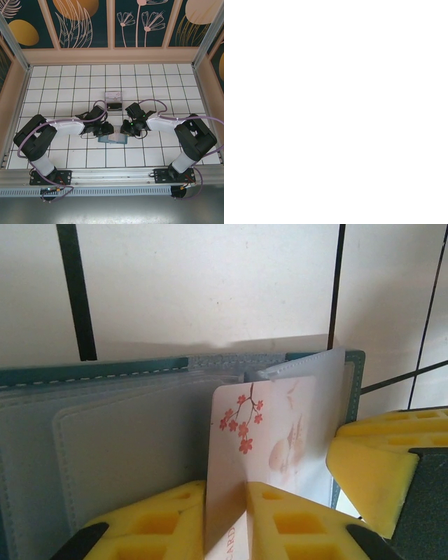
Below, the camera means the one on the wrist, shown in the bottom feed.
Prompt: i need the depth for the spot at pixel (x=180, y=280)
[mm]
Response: The distance from the camera to the spot at pixel (x=180, y=280) is 78 mm.

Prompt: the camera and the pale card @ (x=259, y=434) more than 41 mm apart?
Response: yes

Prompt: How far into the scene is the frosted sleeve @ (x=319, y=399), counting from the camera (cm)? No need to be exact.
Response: In this image, the depth of the frosted sleeve @ (x=319, y=399) is roughly 12 cm.

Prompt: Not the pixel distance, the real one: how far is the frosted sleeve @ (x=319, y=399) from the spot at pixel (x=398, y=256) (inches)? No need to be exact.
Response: The 3D distance between the frosted sleeve @ (x=319, y=399) and the spot at pixel (x=398, y=256) comes to 4 in.

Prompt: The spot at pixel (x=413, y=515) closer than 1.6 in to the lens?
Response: no

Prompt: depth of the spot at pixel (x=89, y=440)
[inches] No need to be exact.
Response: From the lens, the spot at pixel (x=89, y=440) is about 3 in away.

